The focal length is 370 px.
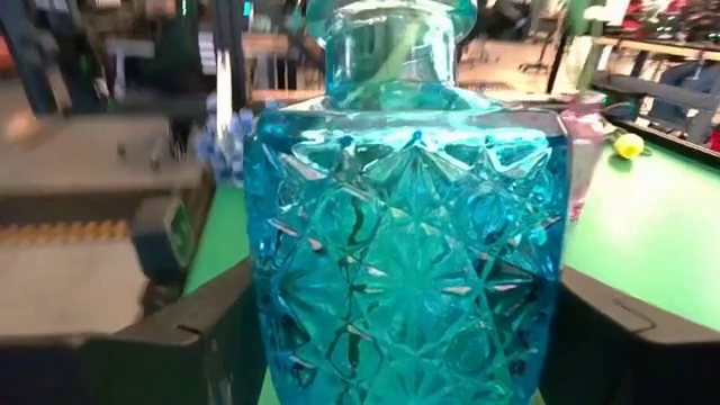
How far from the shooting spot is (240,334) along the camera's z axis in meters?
0.068

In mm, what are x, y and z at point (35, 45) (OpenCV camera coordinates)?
(-453, -219, 501)

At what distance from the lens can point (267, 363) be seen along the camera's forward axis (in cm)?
8.1

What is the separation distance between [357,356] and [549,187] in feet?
0.160

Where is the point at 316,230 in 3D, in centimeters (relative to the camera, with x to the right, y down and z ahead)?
(-0.8, 0.5, 6.7)

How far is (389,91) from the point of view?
0.074 metres

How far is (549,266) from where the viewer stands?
0.227ft

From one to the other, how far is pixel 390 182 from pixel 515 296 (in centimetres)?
3.3

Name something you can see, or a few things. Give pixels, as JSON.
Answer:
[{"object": "blue cut-glass vase", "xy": [405, 214]}]

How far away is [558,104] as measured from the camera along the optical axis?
0.383 metres

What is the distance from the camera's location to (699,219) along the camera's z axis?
41.4cm

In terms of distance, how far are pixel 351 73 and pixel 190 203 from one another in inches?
15.08

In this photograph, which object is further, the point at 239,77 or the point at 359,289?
the point at 239,77

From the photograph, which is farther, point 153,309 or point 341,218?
point 153,309

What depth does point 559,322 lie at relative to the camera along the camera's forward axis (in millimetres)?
76

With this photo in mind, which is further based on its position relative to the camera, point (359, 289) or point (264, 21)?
point (264, 21)

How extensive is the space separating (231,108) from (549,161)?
0.686m

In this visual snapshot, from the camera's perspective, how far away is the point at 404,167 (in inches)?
2.53
